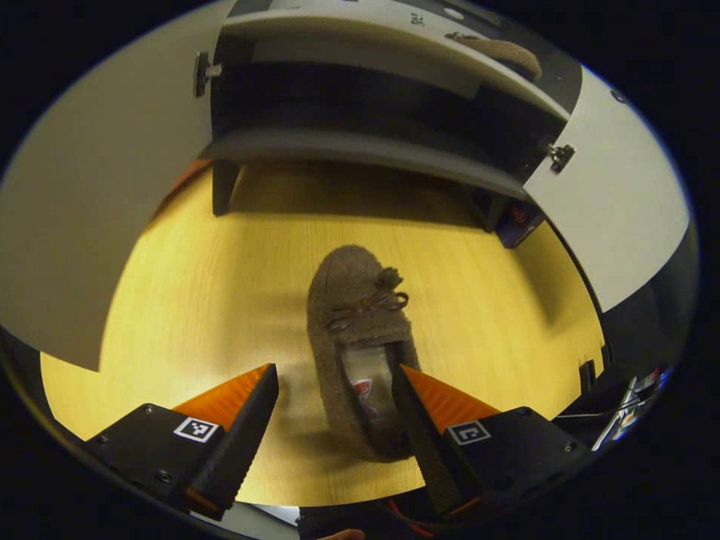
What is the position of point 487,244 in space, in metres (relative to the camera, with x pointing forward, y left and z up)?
(0.408, -0.241, 0.054)

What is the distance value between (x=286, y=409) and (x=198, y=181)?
0.413 m

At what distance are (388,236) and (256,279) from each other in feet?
0.639

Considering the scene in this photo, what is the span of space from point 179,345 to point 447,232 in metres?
0.424

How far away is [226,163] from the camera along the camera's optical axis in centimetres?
24.1

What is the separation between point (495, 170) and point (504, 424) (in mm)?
403

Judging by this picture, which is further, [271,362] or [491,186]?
[491,186]

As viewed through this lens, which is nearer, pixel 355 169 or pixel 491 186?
pixel 491 186

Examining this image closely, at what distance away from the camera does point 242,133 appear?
0.731 feet

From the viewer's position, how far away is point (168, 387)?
0.151m

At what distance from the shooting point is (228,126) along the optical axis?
22.5 centimetres

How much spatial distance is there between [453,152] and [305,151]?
238 mm

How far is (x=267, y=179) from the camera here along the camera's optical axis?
0.357m

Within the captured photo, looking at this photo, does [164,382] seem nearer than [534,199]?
Yes

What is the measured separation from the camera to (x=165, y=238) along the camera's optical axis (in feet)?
0.803

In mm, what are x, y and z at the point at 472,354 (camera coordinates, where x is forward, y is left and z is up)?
(267, -146, -120)

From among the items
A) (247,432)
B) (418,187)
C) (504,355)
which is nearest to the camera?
(247,432)

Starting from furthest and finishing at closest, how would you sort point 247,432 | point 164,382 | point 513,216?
1. point 513,216
2. point 164,382
3. point 247,432

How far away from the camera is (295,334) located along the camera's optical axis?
22.6 cm

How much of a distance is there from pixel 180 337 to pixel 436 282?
1.056ft

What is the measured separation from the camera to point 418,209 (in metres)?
0.406

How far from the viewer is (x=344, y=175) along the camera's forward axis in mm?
415

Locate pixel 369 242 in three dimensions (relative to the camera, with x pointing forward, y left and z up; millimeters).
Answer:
(325, -13, 42)
